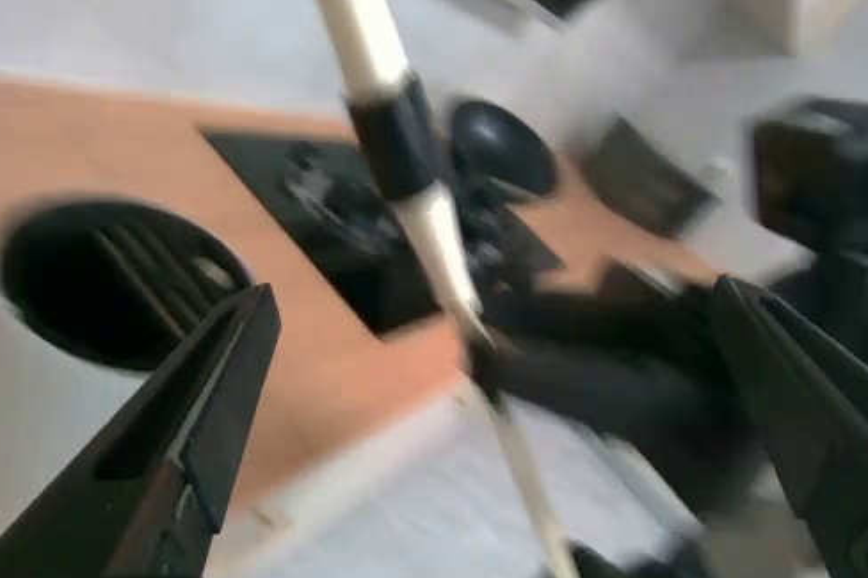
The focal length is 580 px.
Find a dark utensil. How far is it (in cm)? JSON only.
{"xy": [500, 150], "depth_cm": 123.7}
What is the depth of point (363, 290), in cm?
77.8
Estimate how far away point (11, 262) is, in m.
0.268
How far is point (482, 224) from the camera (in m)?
1.016
